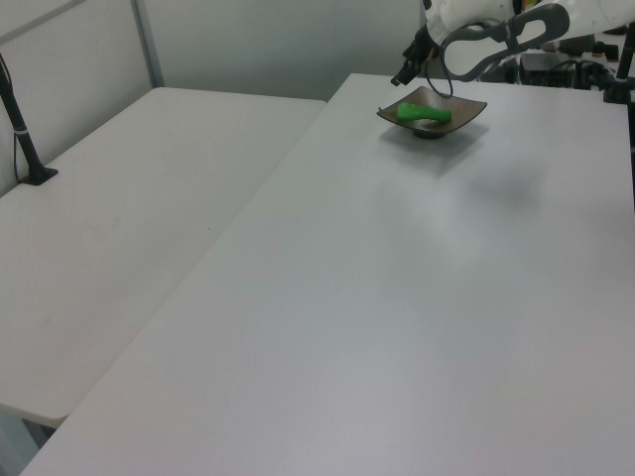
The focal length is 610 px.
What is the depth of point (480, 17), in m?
1.212
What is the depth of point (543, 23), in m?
1.050
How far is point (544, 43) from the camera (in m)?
1.077
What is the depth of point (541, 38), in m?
1.065
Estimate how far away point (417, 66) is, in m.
1.362
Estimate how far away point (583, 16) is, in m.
1.024
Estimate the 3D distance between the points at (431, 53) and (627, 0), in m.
0.452
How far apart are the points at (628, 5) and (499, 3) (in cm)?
26.3
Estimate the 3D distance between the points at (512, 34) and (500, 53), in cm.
4.1
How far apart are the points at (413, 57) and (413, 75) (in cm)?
4.6
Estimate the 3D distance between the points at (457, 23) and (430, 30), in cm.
7.3
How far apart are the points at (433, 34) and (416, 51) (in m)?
0.091
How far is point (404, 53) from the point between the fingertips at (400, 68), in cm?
4.5
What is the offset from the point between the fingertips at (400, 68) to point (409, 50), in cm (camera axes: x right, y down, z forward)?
2.1, -4.5, -0.3
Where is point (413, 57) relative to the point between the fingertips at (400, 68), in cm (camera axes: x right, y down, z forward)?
1.7, -0.2, -9.0
